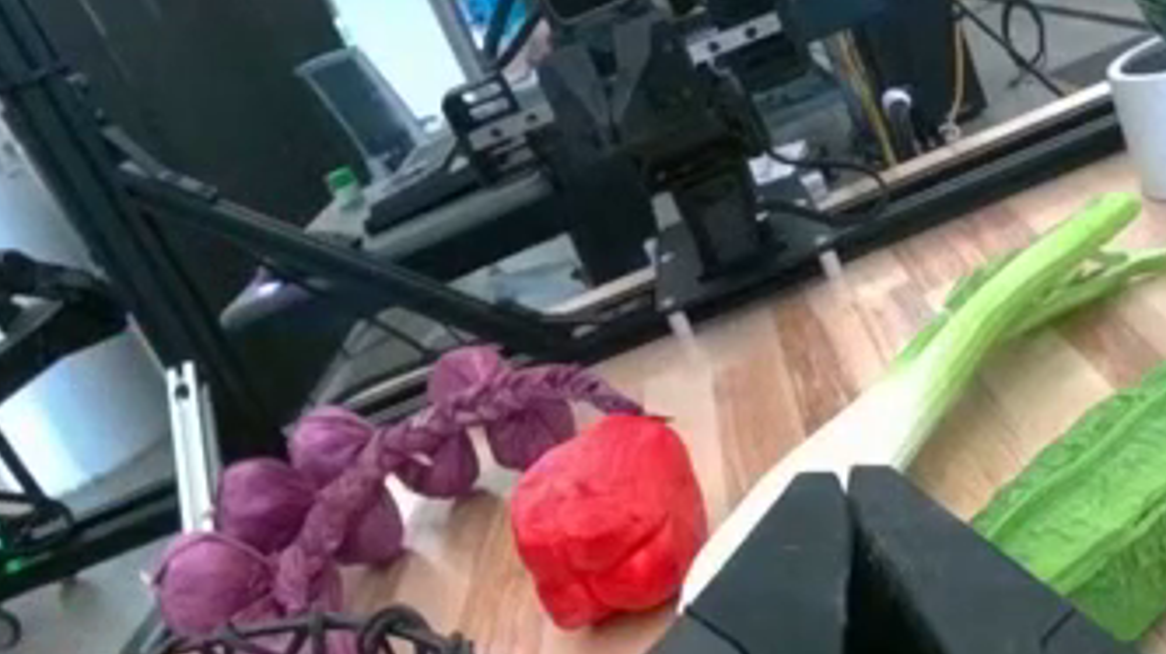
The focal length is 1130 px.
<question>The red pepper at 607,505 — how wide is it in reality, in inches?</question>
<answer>It measures about 3.0 in.</answer>
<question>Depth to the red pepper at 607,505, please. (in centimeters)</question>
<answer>Roughly 44.8 cm from the viewpoint.</answer>
